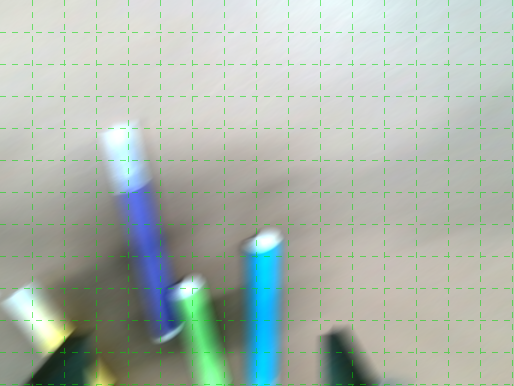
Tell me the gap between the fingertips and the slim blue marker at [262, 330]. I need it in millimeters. 86mm
